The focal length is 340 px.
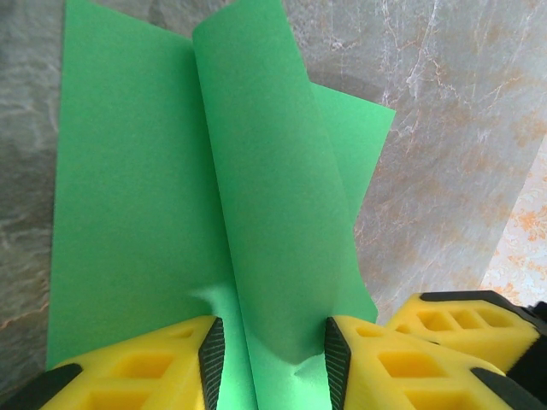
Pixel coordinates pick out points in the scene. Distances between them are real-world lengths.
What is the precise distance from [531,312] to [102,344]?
158 millimetres

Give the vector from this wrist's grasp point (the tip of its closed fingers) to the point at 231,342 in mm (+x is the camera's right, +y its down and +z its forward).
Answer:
(-12, 5, 4)

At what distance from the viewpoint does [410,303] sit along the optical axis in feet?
0.424

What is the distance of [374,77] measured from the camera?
109 mm

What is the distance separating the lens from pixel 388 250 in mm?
175

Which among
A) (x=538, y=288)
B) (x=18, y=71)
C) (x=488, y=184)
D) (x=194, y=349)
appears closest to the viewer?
(x=18, y=71)

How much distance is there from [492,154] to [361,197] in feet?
0.695

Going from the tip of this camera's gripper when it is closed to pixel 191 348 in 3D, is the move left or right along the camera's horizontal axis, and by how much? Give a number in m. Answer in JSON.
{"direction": "left", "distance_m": 0.017}

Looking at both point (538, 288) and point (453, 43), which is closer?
point (453, 43)

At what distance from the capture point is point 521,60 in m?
0.239

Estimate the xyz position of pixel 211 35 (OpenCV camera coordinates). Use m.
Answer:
(-0.010, -0.030, 0.058)

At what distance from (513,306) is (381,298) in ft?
0.237

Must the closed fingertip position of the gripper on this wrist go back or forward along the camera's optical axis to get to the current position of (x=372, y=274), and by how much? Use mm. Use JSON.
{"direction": "forward", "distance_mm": 77}

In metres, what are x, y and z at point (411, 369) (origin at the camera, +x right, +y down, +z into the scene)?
(0.030, 0.035, 0.071)

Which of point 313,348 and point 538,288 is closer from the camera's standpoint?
point 313,348

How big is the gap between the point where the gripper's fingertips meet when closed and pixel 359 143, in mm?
66

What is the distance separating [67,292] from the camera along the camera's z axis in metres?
0.061

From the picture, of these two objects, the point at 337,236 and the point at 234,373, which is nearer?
the point at 337,236

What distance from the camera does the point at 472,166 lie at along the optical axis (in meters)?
0.241

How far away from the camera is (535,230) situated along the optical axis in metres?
0.550

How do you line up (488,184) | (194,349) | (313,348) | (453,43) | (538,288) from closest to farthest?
(194,349) < (313,348) < (453,43) < (488,184) < (538,288)

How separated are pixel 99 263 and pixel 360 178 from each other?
3.59 inches

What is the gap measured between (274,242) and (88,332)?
0.042 meters

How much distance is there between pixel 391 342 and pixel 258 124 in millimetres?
54

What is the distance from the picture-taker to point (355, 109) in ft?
0.344

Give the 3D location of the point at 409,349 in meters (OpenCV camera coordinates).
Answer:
(0.029, 0.030, 0.070)

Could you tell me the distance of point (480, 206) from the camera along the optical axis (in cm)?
31.8
